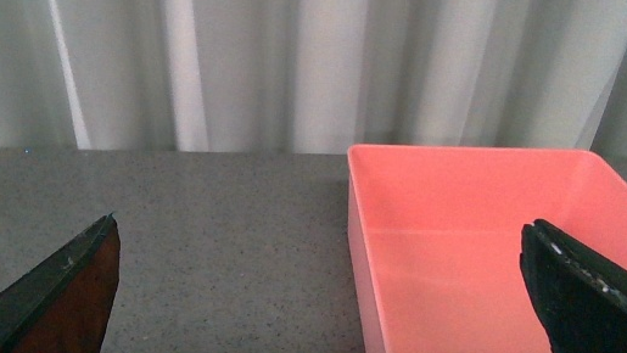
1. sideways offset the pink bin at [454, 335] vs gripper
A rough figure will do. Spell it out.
right by fifteen centimetres
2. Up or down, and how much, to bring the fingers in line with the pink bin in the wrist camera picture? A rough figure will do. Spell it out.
down by twenty-nine centimetres
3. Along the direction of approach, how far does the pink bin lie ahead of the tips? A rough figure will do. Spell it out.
nineteen centimetres
